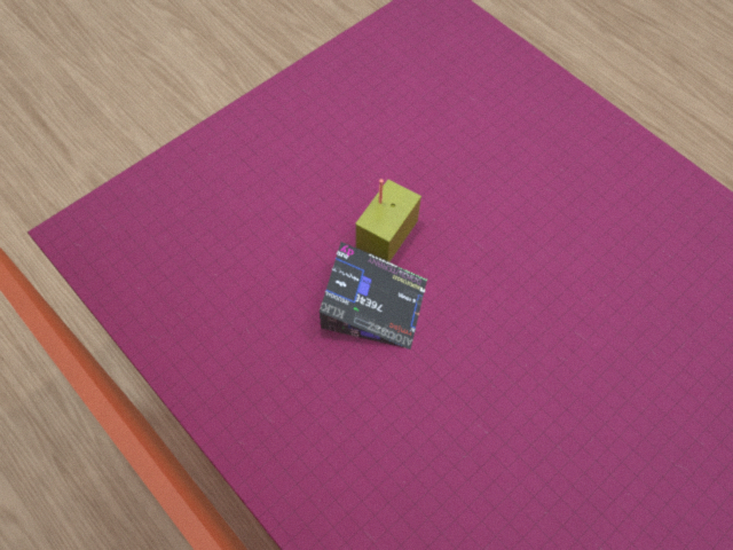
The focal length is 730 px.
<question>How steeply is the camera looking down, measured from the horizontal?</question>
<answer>around 62 degrees</answer>
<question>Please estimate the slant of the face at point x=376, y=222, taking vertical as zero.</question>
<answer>around 90 degrees</answer>
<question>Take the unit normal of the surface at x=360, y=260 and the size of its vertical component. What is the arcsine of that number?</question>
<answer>around 67 degrees</answer>
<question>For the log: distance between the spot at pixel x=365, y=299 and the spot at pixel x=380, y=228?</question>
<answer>around 118mm</answer>
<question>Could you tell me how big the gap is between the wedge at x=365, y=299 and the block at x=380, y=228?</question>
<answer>around 10mm</answer>
